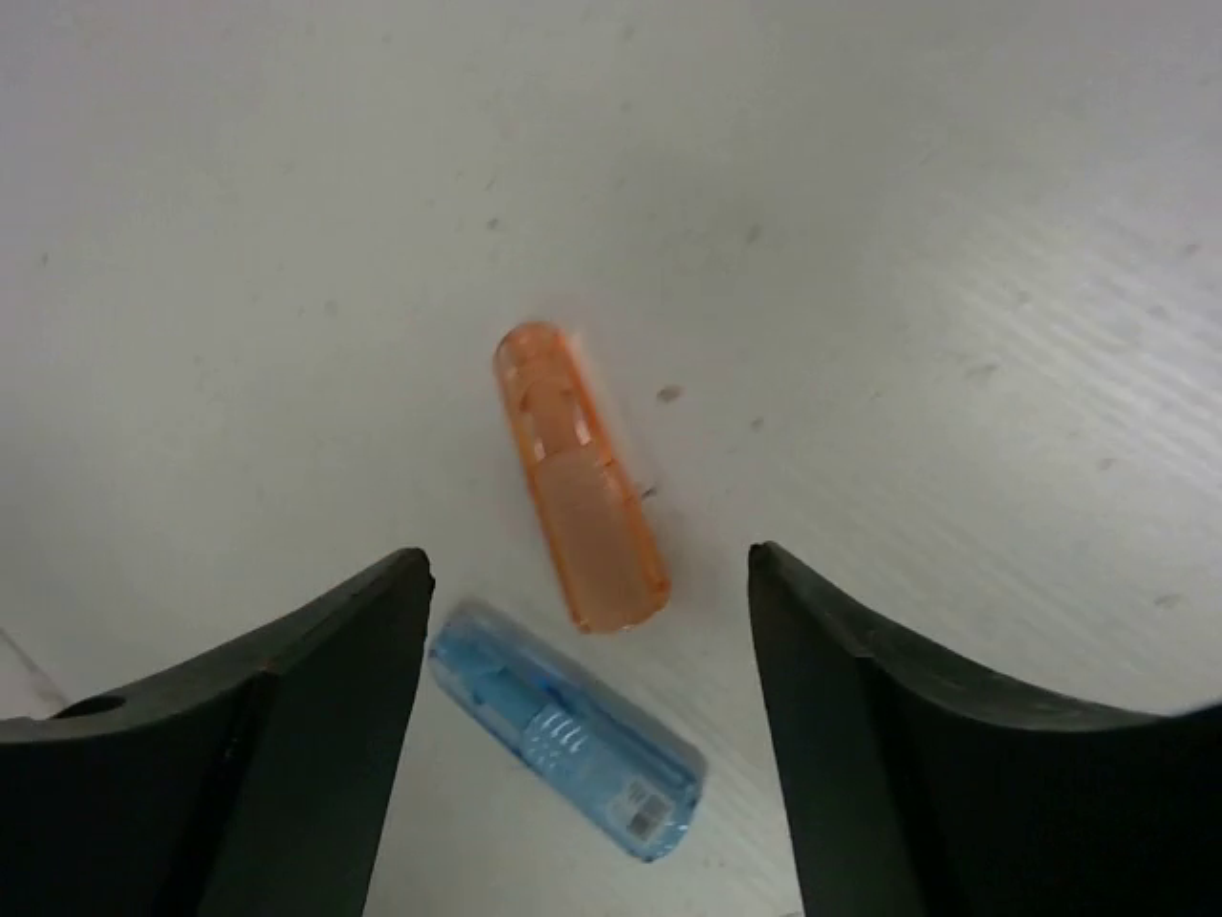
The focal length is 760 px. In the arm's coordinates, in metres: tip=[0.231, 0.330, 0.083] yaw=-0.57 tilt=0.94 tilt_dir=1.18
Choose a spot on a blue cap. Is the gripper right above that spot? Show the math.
Blue cap: pixel (568, 730)
Spot straight below the gripper: (637, 545)
Error right in the image ≈ -0.021 m
Error up in the image ≈ -0.050 m
Image right, in the arm's axes = (cos(yaw), sin(yaw)) = (cos(-0.57), sin(-0.57)) = (0.842, -0.540)
Image up, in the arm's axes = (-sin(yaw), cos(yaw)) = (0.540, 0.842)
Move = error right × image right + error up × image up = -0.021 × (0.842, -0.540) + (-0.050) × (0.540, 0.842) = (-0.045, -0.031) m
New position = tip + move = (0.231, 0.330) + (-0.045, -0.031) = (0.186, 0.299) m
Distance to move = √((-0.045)² + (-0.031)²) = 0.055 m
Lined up (within 0.02 m)? 0.055 ≥ 0.02, so no
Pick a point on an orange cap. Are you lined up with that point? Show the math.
Orange cap: pixel (577, 480)
Spot straight below the gripper: (637, 545)
Error right in the image ≈ -0.014 m
Error up in the image ≈ 0.017 m
Image right, in the arm's axes = (cos(yaw), sin(yaw)) = (cos(-0.57), sin(-0.57)) = (0.842, -0.540)
Image up, in the arm's axes = (-sin(yaw), cos(yaw)) = (0.540, 0.842)
Move = error right × image right + error up × image up = -0.014 × (0.842, -0.540) + 0.017 × (0.540, 0.842) = (-0.003, 0.022) m
New position = tip + move = (0.231, 0.330) + (-0.003, 0.022) = (0.228, 0.352) m
Distance to move = √((-0.003)² + 0.022²) = 0.022 m
Lined up (within 0.02 m)? 0.022 ≥ 0.02, so no
